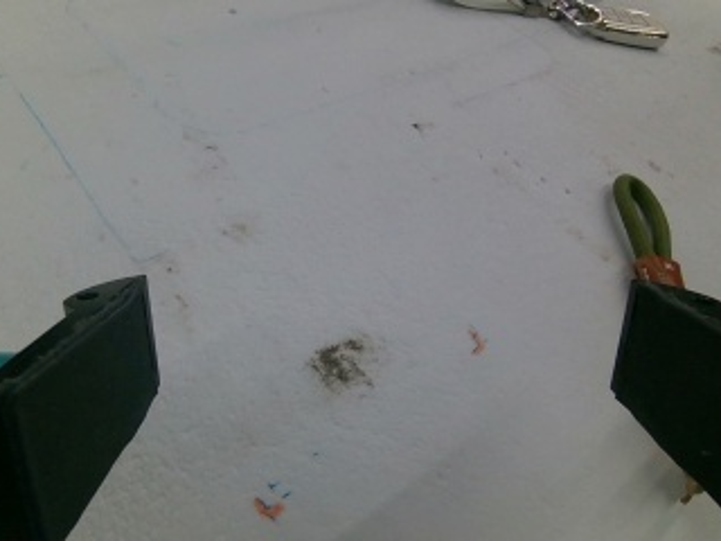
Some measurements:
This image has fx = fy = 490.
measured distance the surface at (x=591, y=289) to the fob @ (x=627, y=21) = 29.2 centimeters
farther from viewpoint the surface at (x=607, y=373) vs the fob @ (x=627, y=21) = The fob @ (x=627, y=21)
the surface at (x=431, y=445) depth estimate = 16.8 centimeters
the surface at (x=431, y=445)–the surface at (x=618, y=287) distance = 12.5 centimeters
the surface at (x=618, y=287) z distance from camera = 23.1 centimeters
